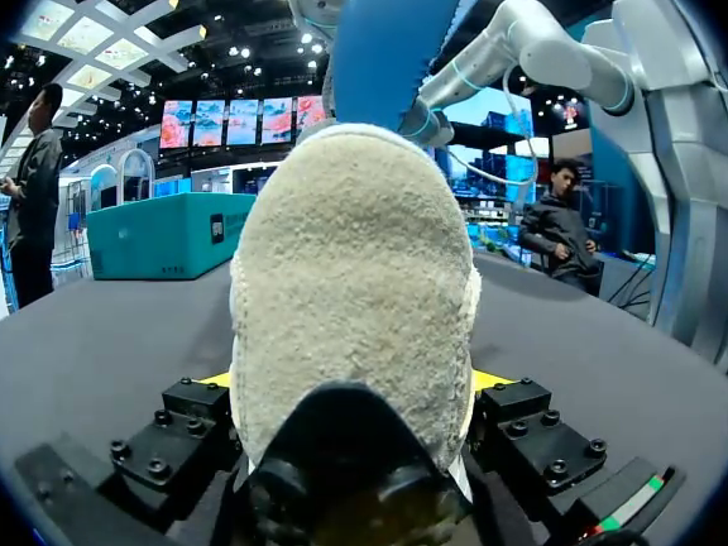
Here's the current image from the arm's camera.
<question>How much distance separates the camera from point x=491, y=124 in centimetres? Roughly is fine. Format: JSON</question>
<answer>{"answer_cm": 219}</answer>
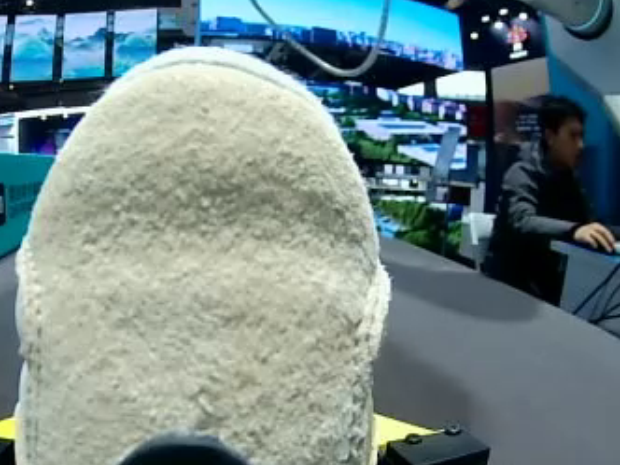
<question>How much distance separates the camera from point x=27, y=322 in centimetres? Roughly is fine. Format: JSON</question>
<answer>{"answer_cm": 5}</answer>
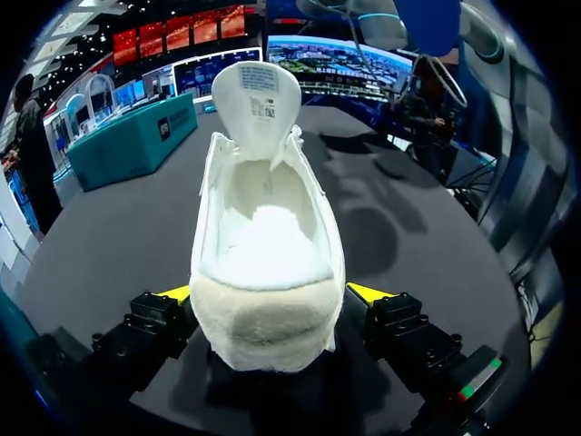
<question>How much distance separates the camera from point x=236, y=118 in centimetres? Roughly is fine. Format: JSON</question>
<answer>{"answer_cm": 15}</answer>
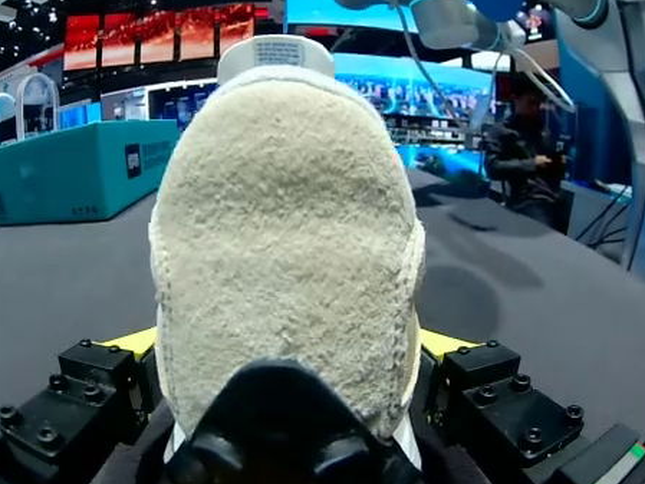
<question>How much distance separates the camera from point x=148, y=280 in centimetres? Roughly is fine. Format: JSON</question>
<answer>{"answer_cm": 21}</answer>
